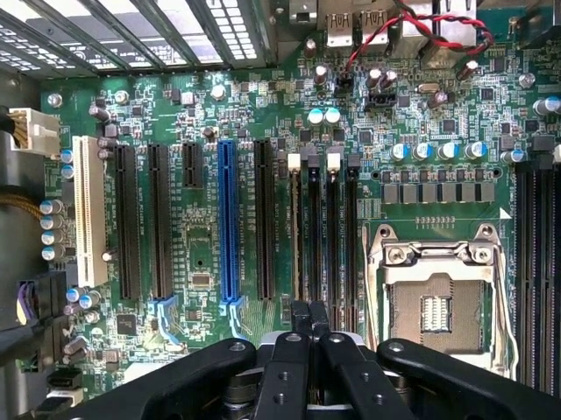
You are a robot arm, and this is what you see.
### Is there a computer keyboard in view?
No, there isn't.

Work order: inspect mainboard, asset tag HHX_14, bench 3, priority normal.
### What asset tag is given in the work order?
HHX_14

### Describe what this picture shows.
A black robotic gripper reaches over the inside of an open computer case, where a circuit board holds rows of slots, small components and a processor socket with a metal frame.

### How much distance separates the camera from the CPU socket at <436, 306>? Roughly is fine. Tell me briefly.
It's roughly 0.19 metres from the lens.

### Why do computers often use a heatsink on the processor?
A heatsink draws heat away from the processor so that it doesn't overheat.

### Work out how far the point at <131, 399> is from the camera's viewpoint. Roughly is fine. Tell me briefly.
Looks like 0.08 metres.

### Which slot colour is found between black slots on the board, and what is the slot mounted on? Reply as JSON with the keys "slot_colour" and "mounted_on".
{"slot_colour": "blue", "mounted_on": "green circuit board"}

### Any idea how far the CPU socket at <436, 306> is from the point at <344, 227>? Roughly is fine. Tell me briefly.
approx 0.07 metres

